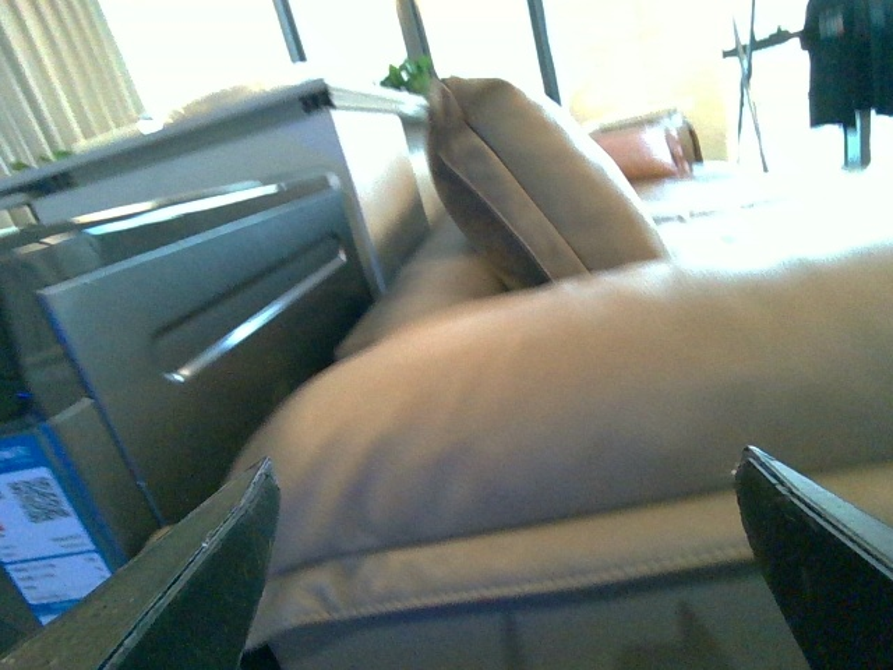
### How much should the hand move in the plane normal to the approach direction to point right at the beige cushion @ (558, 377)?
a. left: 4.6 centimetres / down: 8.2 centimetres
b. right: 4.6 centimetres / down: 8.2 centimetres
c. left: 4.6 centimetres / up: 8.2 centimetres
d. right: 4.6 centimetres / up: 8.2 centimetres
b

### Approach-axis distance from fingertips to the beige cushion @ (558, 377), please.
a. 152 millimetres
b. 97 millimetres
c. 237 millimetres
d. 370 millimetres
a

